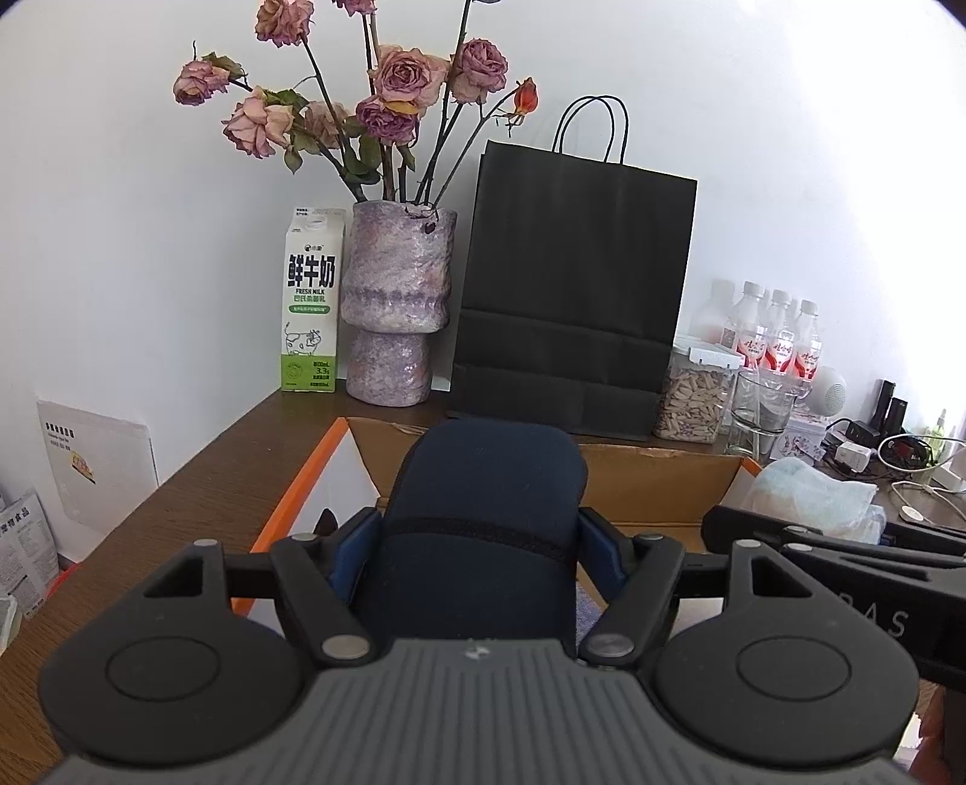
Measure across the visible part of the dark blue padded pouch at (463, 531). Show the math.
Real span ≈ 6.0 cm
Edge pixels: (380, 525), (578, 540)
Span in pixels = √((578 − 380)² + (540 − 525)²) = 199 px
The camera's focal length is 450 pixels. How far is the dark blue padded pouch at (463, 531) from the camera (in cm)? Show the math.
Distance from the camera = focal length × real span ÷ span in pixels = 450 × 6.0 ÷ 199 = 13.6 cm
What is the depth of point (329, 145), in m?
0.445
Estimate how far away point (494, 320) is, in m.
0.499
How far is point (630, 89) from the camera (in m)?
0.490
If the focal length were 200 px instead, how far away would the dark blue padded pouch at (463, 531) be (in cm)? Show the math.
Distance from the camera = focal length × real span ÷ span in pixels = 200 × 6.0 ÷ 199 = 6.0 cm
